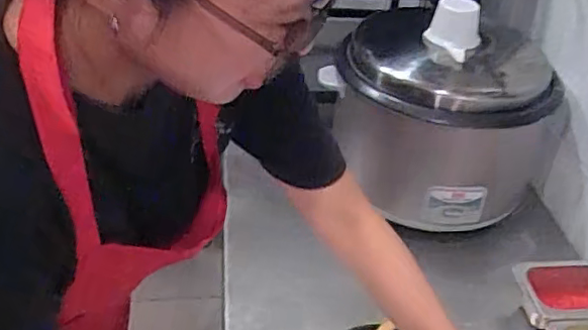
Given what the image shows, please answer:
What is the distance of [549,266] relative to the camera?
36.71 inches

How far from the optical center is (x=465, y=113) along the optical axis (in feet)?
2.924

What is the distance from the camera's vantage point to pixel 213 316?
2087 mm

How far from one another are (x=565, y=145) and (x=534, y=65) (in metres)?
0.151

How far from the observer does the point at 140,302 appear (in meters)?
2.157

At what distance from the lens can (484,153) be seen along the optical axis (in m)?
0.912

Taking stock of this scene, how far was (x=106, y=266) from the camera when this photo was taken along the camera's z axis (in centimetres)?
52.5

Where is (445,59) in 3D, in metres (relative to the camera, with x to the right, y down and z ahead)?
(0.245, -0.172, 0.960)

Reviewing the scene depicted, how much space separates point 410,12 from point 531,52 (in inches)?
10.73

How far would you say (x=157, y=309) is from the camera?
2.140 meters

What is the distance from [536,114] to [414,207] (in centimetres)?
24.4

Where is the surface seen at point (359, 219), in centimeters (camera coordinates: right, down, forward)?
(6.9, 5.6, 63.1)

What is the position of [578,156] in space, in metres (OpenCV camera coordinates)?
(0.486, -0.014, 1.011)

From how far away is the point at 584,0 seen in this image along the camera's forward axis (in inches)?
38.54

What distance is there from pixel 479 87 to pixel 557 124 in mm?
212

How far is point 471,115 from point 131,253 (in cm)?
55.6

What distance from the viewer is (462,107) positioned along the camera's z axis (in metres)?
0.894

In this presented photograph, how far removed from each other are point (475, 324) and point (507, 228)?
20.6cm
